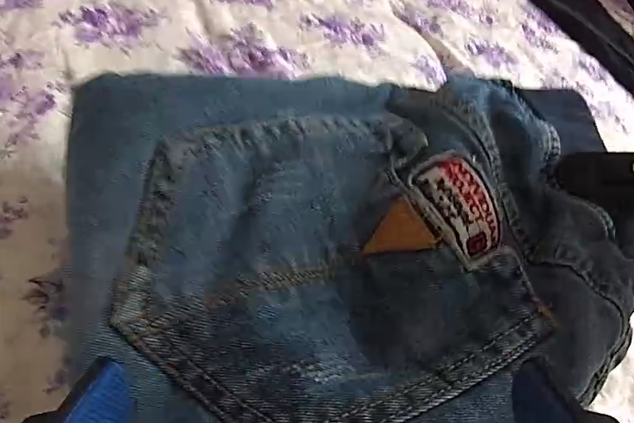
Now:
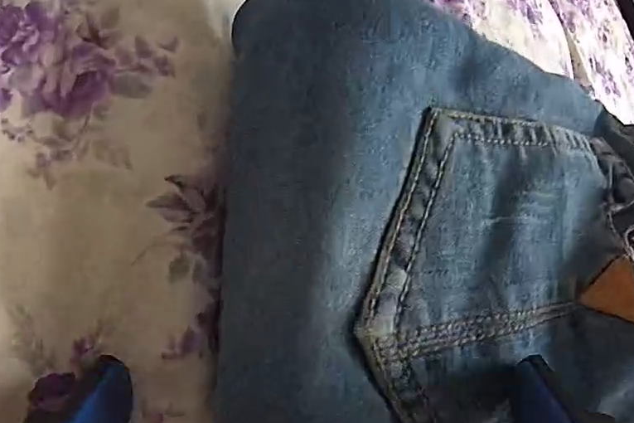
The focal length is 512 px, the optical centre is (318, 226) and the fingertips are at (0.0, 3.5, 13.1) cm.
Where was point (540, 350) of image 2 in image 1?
[317, 303]
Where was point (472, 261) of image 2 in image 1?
[217, 245]
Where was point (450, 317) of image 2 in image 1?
[194, 291]
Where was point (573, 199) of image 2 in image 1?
[334, 170]
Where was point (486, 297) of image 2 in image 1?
[233, 269]
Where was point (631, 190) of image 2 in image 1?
[414, 142]
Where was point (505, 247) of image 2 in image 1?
[251, 225]
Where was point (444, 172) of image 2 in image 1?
[177, 185]
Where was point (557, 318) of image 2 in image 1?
[341, 274]
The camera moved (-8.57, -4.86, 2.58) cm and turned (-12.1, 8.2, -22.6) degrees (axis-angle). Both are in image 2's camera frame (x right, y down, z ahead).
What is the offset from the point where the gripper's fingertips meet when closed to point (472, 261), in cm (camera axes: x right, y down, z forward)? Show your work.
Match in image 1: (217, 245)
Lens distortion: small
Corrected for the turn = (217, 245) rotated by (12.1, -8.2, 22.6) degrees = (159, 79)
Parallax in x = 159 - 472 = -313 px
Pixels from centre = 159 - 318 = -159 px
Depth = (focal length * move right - pixels from centre * move ahead) / parallax = (512 * (-8.57) - (-159) * 2.58) / (-313) = (-4387.84 - (-410.22)) / (-313) = -3977.62 / (-313) = 12.7 cm
Right of the camera = (x - centre x) * depth / focal length = (472 - 318) * 12.7 / 512 = 3.8 cm
Down from the camera = (y - centre y) * depth / focal length = (261 - 226) * 12.7 / 512 = 0.9 cm
Offset = (right, down, depth) - fingertips = (3.8, 0.9, 12.7) - (0.0, 3.5, 13.1) = (3.8, -2.6, -0.4) cm
Between the fingers? no
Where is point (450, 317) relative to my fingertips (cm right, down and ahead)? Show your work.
Match in image 1: (194, 291)
Lens distortion: small
Corrected for the turn = (194, 291) rotated by (12.1, -8.2, 22.6) degrees = (119, 115)
Parallax in x = 119 - 450 = -331 px
Pixels from centre = 119 - 318 = -199 px
Depth = (focal length * move right - pixels from centre * move ahead) / parallax = (512 * (-8.57) - (-199) * 2.58) / (-331) = (-4387.84 - (-513.42)) / (-331) = -3874.42 / (-331) = 11.7 cm
Right of the camera = (x - centre x) * depth / focal length = (450 - 318) * 11.7 / 512 = 3.0 cm
Down from the camera = (y - centre y) * depth / focal length = (317 - 226) * 11.7 / 512 = 2.1 cm
Offset = (right, down, depth) - fingertips = (3.0, 2.1, 11.7) - (0.0, 3.5, 13.1) = (3.0, -1.4, -1.4) cm
Between the fingers? maybe
